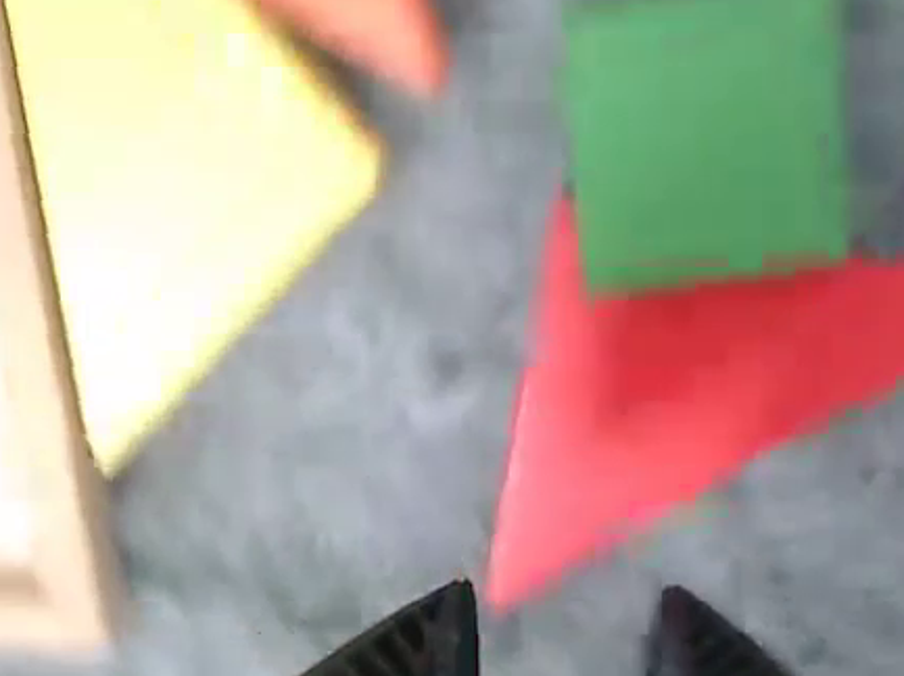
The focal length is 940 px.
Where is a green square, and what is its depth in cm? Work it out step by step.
Location: (702, 90)
Edge pixels: (573, 147), (841, 116)
Apparent size = √((841 − 573)² + (147 − 116)²) = 270 px
True size ≈ 3.7 cm
Depth = focal length × true size ÷ apparent size = 940 × 3.7 ÷ 270 = 12.9 cm
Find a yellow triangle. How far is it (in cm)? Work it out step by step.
Location: (201, 163)
Edge pixels: (46, 221), (380, 157)
Apparent size = √((380 − 46)² + (221 − 157)²) = 340 px
True size ≈ 5.3 cm
Depth = focal length × true size ÷ apparent size = 940 × 5.3 ÷ 340 = 14.7 cm
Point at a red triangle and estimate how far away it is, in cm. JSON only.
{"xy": [650, 393], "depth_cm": 15.3}
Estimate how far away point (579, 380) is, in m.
0.153
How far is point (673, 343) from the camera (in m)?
0.148
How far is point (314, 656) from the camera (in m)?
0.181
